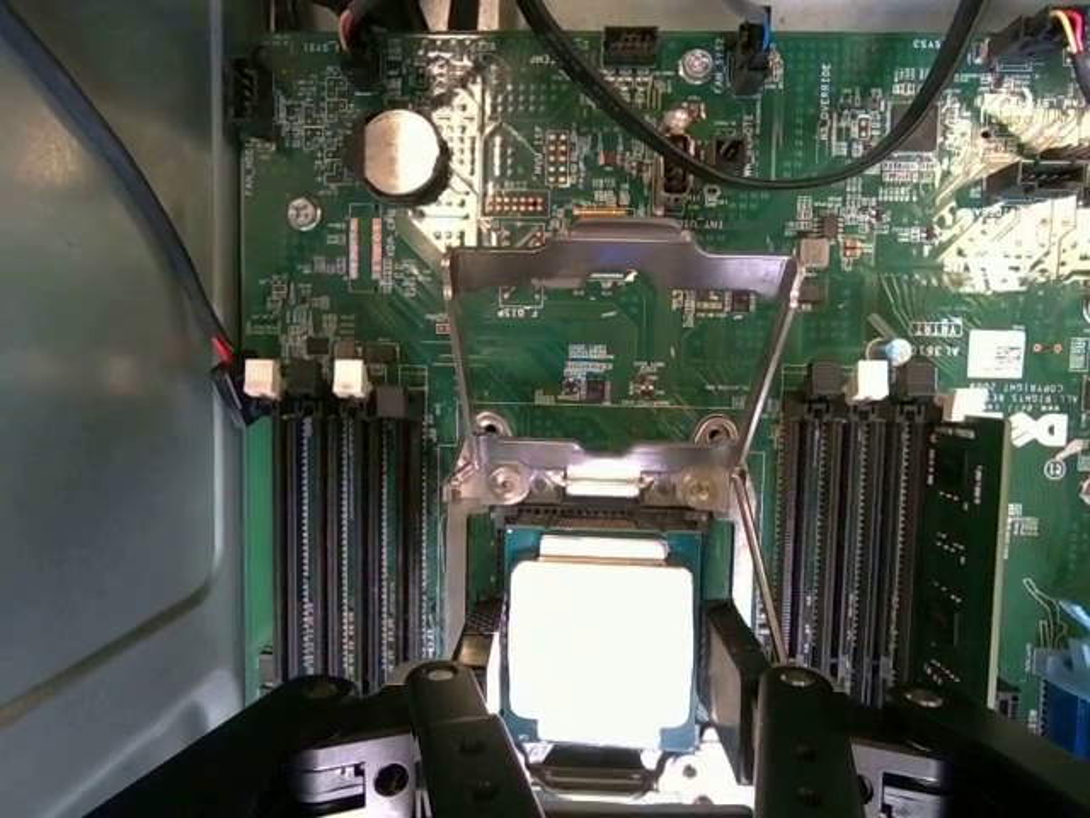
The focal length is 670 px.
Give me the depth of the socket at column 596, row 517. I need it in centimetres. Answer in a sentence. The socket at column 596, row 517 is at a depth of 16.2 centimetres.
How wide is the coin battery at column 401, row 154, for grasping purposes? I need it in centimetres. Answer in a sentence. Side to side, the width of the coin battery at column 401, row 154 is about 2.4 centimetres.
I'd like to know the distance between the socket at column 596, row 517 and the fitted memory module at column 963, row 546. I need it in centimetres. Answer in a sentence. The fitted memory module at column 963, row 546 lies at a distance from the socket at column 596, row 517 of about 8.0 centimetres.
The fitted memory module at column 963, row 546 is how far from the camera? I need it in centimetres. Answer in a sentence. The camera sees the fitted memory module at column 963, row 546 at a depth of 14.3 centimetres.
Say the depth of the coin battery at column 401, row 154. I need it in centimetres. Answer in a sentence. Measured from the camera, the coin battery at column 401, row 154 is 15.9 centimetres away.
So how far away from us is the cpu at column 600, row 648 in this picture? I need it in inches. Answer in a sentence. Relative to the camera, the cpu at column 600, row 648 sits at a depth of 5.8 inches.
